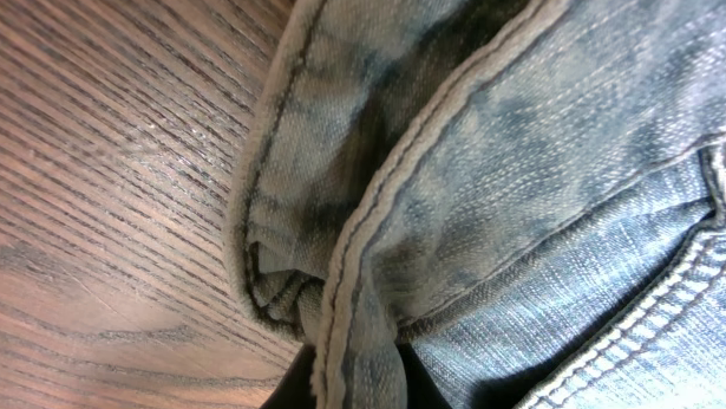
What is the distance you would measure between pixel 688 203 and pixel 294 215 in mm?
86

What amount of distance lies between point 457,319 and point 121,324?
0.08m

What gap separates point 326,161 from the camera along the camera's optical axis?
72 millimetres

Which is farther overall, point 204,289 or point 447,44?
point 204,289

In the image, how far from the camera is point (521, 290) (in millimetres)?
94

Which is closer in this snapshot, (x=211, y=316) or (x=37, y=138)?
(x=37, y=138)

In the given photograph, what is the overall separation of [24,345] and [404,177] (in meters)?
0.11

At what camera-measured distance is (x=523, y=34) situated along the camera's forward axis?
61 millimetres

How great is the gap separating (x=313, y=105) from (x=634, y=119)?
0.06 m

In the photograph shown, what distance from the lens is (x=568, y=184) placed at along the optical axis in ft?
0.26

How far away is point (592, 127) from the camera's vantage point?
0.234ft

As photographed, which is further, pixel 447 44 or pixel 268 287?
pixel 268 287

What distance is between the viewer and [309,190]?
75mm

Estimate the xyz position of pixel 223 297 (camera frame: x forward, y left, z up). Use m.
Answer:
(0.091, 0.033, -0.022)

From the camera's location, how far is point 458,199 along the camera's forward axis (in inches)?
3.09

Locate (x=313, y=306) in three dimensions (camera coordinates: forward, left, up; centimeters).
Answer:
(8.8, 1.1, -2.3)

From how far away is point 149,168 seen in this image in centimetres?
7.3

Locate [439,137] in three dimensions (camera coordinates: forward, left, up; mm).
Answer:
(70, -14, 12)

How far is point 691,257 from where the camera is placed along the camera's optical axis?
91 millimetres

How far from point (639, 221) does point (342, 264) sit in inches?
2.64

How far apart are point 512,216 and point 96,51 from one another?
0.08 meters
